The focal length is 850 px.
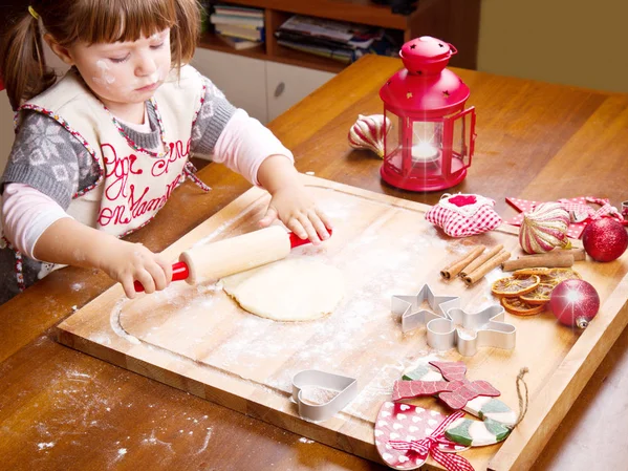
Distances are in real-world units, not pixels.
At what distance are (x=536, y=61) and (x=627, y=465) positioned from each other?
87.5 inches

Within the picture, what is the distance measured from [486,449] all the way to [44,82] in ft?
2.85

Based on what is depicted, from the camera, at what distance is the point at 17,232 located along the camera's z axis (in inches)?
46.8

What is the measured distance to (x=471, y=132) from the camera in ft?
4.77

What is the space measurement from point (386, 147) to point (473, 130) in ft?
0.52

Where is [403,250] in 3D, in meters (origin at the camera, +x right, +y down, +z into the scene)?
(0.13, 0.02, 1.25)

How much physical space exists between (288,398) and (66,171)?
509mm

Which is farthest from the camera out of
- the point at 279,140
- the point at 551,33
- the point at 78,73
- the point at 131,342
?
the point at 551,33

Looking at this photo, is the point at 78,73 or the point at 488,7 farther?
the point at 488,7

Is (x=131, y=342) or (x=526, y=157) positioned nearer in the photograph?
(x=131, y=342)

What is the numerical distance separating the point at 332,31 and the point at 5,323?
199 cm

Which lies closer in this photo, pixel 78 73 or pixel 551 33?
pixel 78 73

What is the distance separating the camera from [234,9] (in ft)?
10.2

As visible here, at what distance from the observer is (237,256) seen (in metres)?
1.20

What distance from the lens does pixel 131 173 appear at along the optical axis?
1345 mm

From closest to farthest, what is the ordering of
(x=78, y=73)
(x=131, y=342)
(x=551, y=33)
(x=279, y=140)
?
(x=131, y=342) < (x=78, y=73) < (x=279, y=140) < (x=551, y=33)

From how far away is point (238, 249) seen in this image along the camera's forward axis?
1199 millimetres

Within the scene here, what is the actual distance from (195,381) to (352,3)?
80.1 inches

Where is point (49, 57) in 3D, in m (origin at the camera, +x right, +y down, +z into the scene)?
(-0.58, -0.39, 1.89)

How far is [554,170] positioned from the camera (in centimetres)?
148

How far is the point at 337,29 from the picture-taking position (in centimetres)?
291

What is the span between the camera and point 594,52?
2.79 m

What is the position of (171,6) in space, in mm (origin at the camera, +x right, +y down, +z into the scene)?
(-204, -328, 1226)
